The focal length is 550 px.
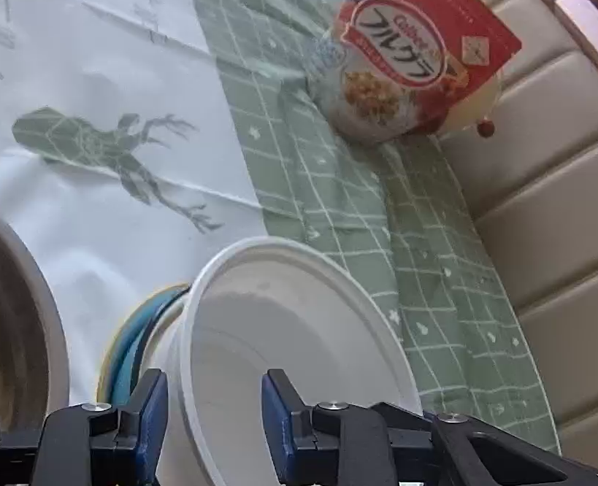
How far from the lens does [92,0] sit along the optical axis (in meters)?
0.44

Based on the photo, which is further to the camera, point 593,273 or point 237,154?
point 593,273

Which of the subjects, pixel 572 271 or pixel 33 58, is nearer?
pixel 33 58

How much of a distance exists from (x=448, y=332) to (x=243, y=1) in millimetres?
494

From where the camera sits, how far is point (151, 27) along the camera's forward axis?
0.48 m

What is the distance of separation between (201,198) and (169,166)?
0.110 ft

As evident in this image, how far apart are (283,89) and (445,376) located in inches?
14.24

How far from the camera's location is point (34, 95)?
0.33 meters

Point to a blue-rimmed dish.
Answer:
(132,352)

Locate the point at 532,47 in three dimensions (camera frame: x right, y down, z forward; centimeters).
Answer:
(44.6, -35.9, 90.8)

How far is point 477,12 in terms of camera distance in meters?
0.60

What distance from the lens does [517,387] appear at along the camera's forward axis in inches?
26.58

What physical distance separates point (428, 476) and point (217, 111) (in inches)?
17.05

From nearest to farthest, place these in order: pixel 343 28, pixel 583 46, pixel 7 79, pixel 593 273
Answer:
pixel 7 79 < pixel 343 28 < pixel 593 273 < pixel 583 46

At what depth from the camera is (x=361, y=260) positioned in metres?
0.51

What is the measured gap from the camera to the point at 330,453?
0.10 meters

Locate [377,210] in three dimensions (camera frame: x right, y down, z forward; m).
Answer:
(0.085, -0.035, 0.587)

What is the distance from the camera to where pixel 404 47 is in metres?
0.64
